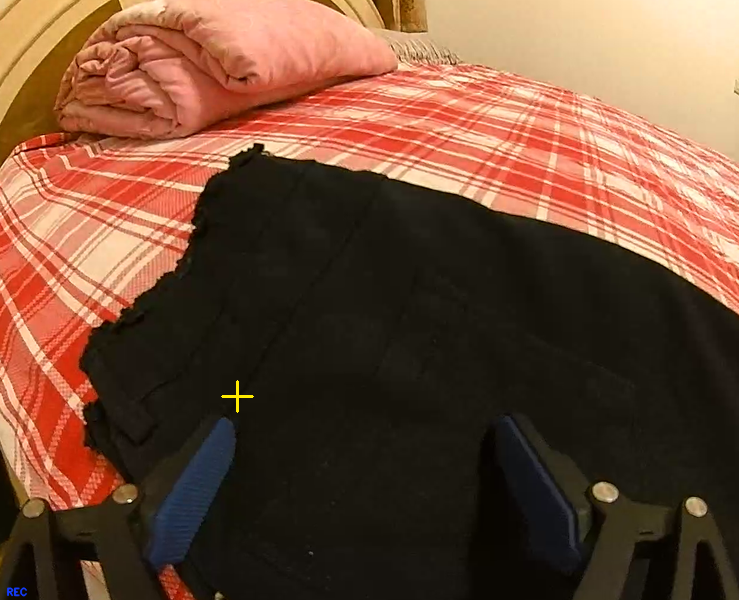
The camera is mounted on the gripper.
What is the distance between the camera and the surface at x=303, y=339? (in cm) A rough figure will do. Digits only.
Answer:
12
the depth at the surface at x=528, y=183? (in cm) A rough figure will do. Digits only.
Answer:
27
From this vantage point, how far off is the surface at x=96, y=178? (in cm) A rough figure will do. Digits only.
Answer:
30
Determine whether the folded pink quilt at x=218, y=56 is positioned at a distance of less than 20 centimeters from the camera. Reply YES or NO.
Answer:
NO
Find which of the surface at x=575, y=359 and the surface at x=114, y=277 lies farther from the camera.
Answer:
surface at x=114, y=277
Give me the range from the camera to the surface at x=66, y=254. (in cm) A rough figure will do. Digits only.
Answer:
21
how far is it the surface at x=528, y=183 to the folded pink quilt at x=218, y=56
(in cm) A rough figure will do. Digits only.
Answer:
35
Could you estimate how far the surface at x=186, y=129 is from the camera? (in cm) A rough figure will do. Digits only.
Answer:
36
